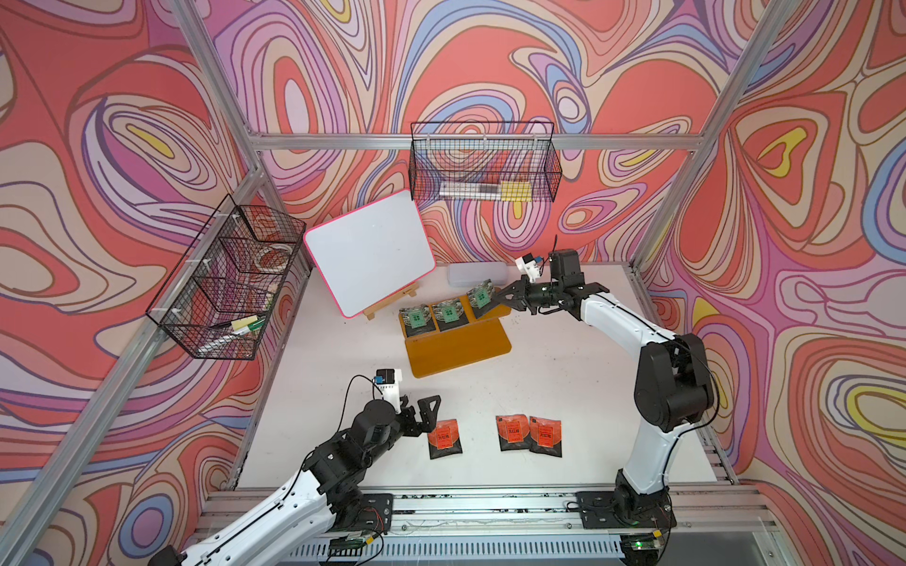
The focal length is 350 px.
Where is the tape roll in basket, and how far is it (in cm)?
(286, 248), 89.2 cm
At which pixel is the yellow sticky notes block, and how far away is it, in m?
(522, 189), 0.929 m
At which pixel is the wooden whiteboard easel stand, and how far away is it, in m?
(410, 290), 1.100 m
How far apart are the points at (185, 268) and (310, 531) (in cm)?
56.1
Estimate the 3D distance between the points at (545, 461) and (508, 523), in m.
0.160
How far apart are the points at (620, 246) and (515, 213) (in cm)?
41.4
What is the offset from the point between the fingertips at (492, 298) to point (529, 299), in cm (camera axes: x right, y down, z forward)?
8.0, 0.3, -7.0
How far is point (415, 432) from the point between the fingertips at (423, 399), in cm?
10.9
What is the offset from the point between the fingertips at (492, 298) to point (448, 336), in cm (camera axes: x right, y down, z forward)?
-11.2, 9.7, 1.0
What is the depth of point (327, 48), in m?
0.774
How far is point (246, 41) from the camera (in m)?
0.753
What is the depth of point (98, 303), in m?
0.539
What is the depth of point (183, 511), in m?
0.702
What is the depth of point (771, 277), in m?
0.728
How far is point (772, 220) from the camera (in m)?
0.725
